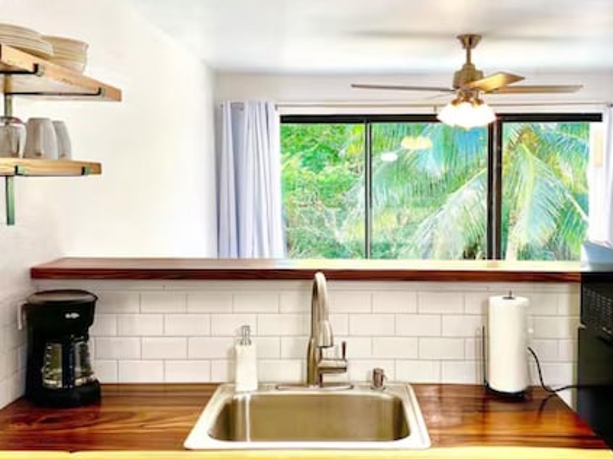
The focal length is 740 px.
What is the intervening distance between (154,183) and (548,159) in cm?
343

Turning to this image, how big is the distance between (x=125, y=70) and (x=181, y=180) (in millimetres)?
1230

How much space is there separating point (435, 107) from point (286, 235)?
157 centimetres

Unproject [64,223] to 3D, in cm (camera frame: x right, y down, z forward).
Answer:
(-78, -2, 242)

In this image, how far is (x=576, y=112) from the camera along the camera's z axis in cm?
576

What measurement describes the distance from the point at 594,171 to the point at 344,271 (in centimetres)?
436

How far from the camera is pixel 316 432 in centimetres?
206

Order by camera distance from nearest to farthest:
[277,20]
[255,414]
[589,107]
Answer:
1. [255,414]
2. [277,20]
3. [589,107]

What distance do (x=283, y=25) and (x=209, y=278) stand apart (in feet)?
7.23

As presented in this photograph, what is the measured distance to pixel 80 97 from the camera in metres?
2.03

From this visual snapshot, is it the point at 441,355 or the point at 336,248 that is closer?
the point at 441,355

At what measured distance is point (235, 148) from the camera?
583cm

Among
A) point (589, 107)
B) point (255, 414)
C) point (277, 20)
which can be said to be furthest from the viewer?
point (589, 107)

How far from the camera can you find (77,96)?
6.58 ft

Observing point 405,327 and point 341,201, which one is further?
point 341,201

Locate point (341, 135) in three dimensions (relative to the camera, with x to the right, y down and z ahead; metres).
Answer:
(0.29, -0.77, 5.99)

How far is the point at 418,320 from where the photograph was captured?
212 centimetres

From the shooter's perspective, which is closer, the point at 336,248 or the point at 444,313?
the point at 444,313

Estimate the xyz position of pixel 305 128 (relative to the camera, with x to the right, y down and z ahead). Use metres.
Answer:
(-0.01, -0.83, 6.03)

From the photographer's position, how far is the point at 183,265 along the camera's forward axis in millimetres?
2201

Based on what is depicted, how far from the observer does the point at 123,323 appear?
85.8 inches

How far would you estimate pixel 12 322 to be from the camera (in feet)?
6.66

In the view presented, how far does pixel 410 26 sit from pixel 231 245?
2.48 m
